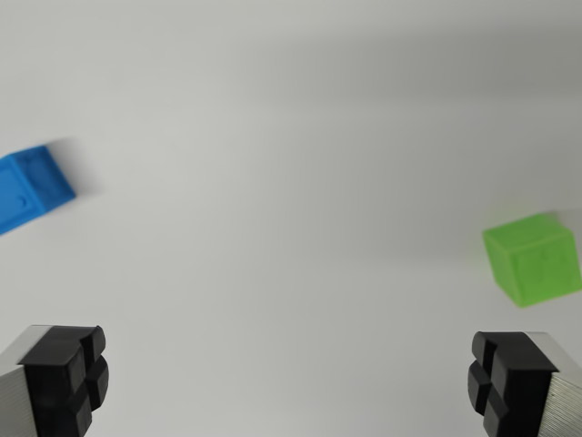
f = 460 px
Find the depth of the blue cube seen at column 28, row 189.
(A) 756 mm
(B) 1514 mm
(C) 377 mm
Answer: C
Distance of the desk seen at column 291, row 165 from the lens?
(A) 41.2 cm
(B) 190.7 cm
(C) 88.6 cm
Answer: A
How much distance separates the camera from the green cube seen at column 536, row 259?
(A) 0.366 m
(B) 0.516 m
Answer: A
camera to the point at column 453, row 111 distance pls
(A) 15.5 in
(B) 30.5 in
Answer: A
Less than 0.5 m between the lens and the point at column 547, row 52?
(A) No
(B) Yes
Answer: B
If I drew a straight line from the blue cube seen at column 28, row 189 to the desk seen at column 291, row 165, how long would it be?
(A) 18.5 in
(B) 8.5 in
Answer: B
